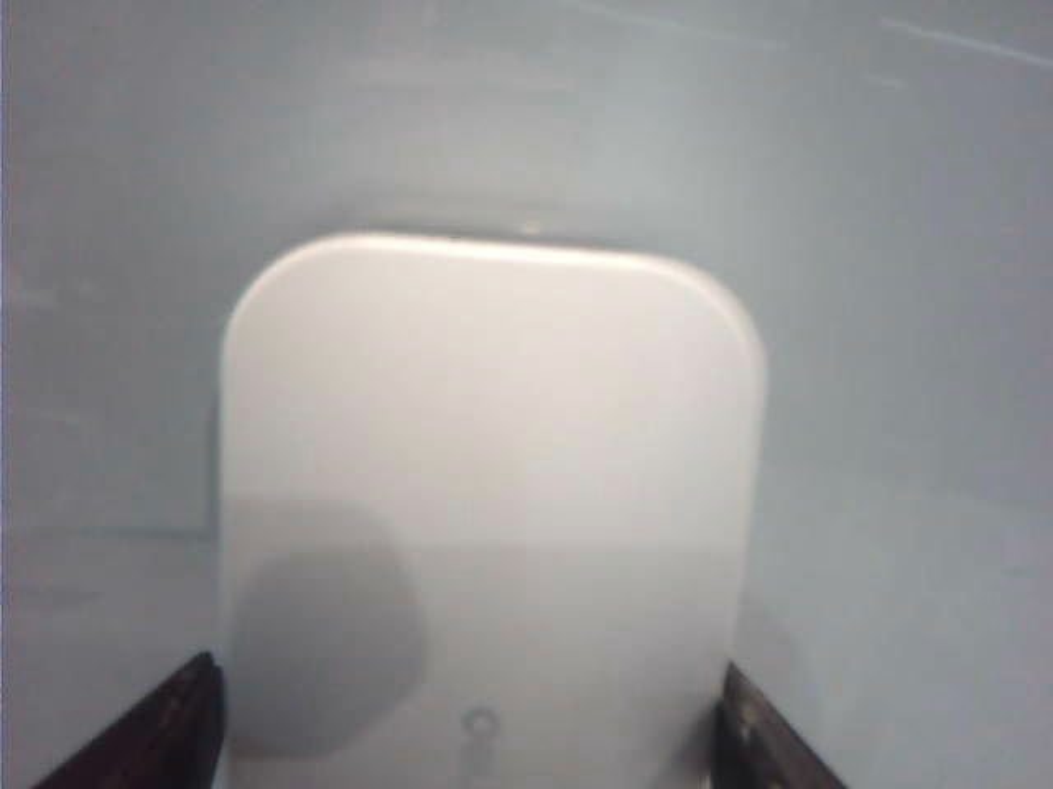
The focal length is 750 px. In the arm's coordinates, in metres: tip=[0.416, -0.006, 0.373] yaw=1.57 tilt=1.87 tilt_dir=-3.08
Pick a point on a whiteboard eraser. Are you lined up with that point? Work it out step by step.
Whiteboard eraser: at (496, 512)
Spot straight below the gripper: (466, 683)
Offset right in the picture ≈ -0.001 m
Offset up in the picture ≈ 0.000 m
Picture right, in the arm's axes = (cos(yaw), sin(yaw)) = (cos(1.57), sin(1.57)) = (0.001, 1.000)
Picture up, in the arm's axes = (-sin(yaw), cos(yaw)) = (-1.000, 0.001)
Move = offset right * picture right + offset up * picture up = -0.001 * (0.001, 1.000) + 0.000 * (-1.000, 0.001) = (0.000, -0.001) m
New position = tip + move = (0.416, -0.006) + (0.000, -0.001) = (0.416, -0.007) m
Length of the move = sqrt(0.000^2 + (-0.001)^2) = 0.001 m
Lined up (within 0.02 m)? 0.001 < 0.02, so yes
